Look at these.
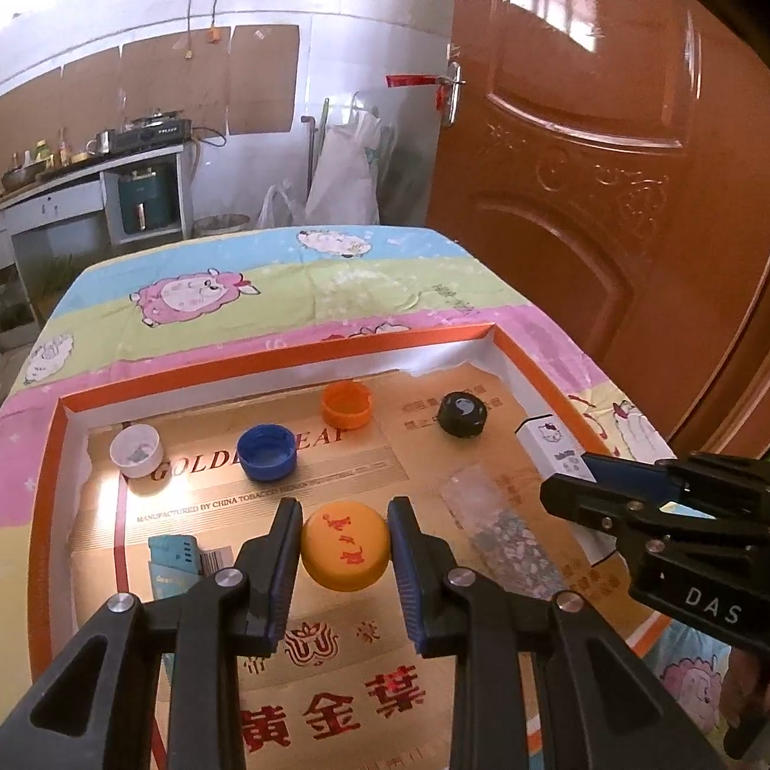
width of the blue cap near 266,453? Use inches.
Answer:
1.2 inches
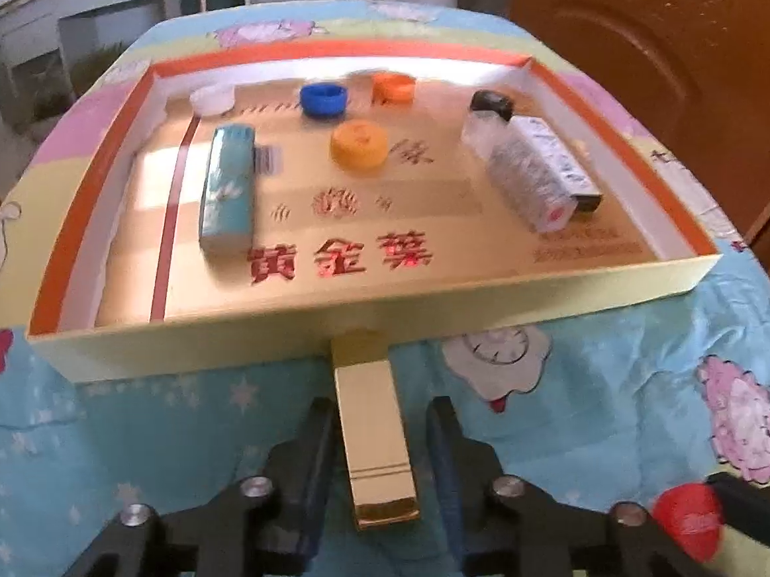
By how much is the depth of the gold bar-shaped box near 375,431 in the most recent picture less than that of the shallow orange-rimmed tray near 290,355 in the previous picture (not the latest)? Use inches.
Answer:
3.9 inches
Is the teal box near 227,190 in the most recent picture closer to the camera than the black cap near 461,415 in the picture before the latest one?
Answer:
yes
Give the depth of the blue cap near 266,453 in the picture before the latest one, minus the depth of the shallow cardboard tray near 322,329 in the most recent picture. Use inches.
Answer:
2.3 inches
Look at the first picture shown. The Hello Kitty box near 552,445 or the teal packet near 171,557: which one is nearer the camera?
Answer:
the teal packet
